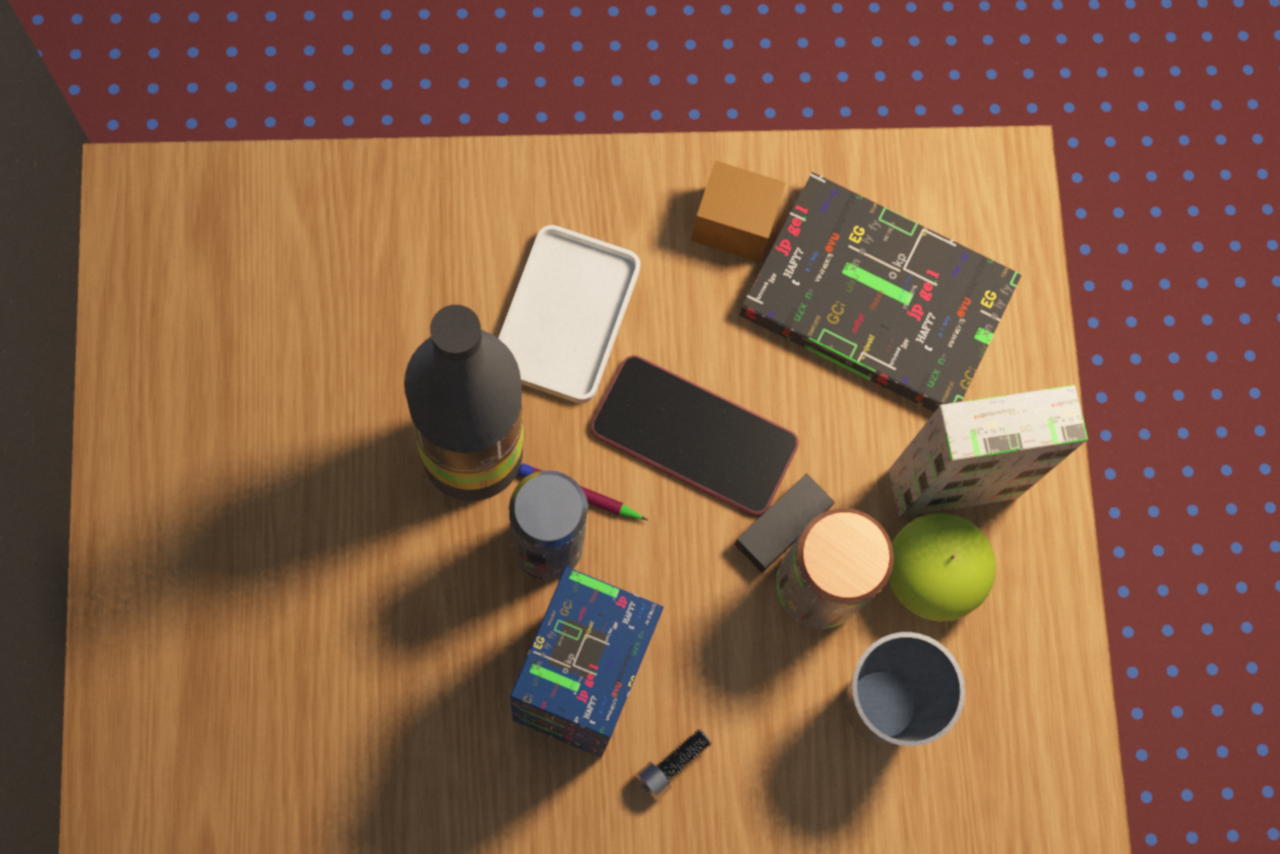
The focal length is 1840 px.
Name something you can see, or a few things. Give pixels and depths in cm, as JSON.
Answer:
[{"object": "can", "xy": [547, 524], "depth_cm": 122.2}, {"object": "bottle", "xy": [465, 406], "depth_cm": 115.4}]

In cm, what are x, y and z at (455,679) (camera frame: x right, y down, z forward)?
(-13.3, 18.2, 132.6)

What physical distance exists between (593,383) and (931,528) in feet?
0.905

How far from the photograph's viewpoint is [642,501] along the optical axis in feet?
4.486

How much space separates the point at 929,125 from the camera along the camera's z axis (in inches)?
87.59

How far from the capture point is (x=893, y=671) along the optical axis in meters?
1.333

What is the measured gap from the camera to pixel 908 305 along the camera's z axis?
139.3cm

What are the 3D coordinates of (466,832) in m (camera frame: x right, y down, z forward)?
(-0.123, 0.287, 1.299)

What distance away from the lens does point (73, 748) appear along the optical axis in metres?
1.299

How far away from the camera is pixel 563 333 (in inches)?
54.88

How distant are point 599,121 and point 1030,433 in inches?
43.54

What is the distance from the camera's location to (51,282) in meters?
1.306

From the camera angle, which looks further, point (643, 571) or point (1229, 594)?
point (1229, 594)

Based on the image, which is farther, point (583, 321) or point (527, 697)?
point (583, 321)

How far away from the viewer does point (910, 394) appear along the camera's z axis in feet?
4.551

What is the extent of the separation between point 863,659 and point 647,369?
28.7 cm

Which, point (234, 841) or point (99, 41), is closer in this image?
point (234, 841)

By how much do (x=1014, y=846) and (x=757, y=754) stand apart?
195 millimetres
